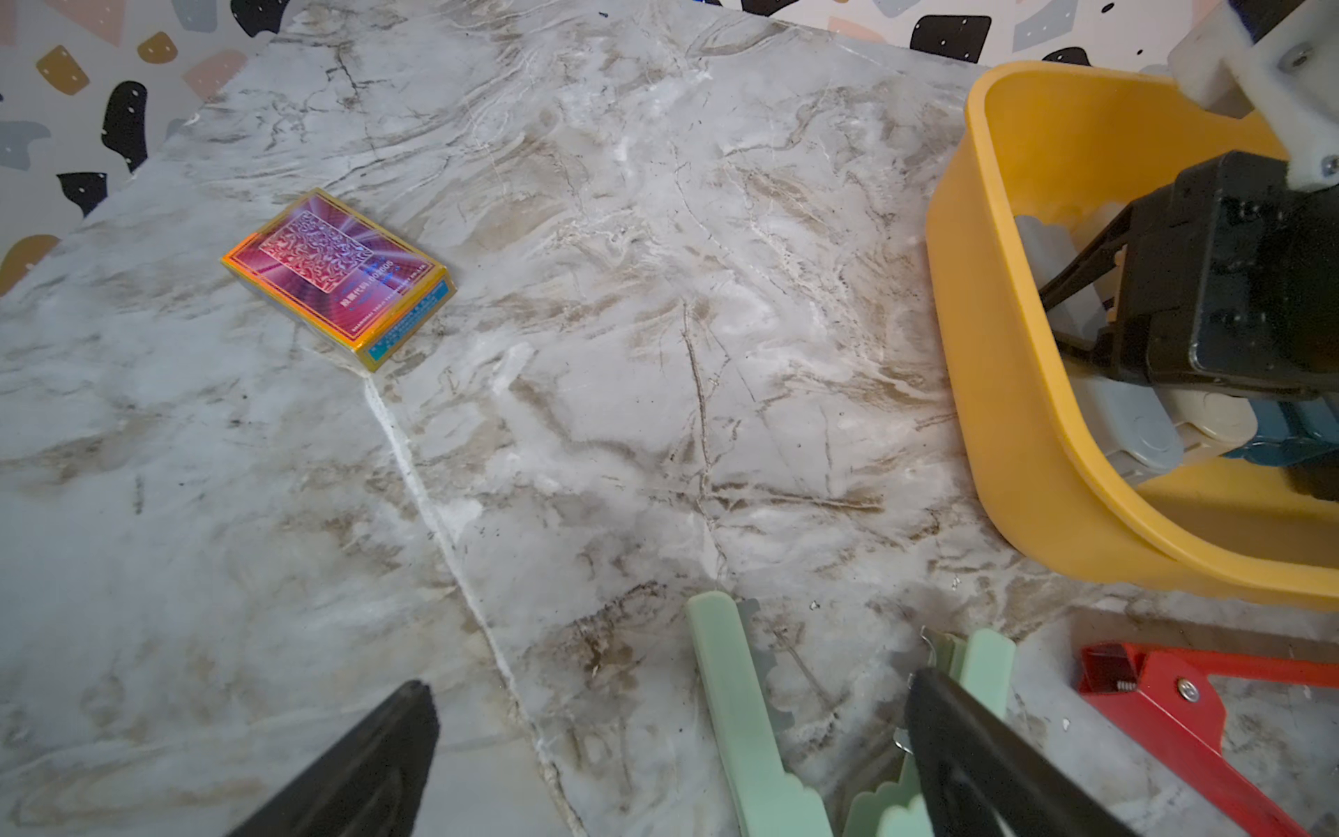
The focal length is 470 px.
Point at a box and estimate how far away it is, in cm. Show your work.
Location: (332, 268)
Edges: (269, 222), (418, 325)
Size in pixels = √((418 - 269)² + (325 - 222)²) = 181 px
Physical size ≈ 9.2 cm
Distance from the camera = focal length · physical size / size in pixels = 470 · 9.2 / 181 = 23.9 cm
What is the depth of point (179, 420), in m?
0.21
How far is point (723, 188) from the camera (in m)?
0.29
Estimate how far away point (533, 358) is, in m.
0.23
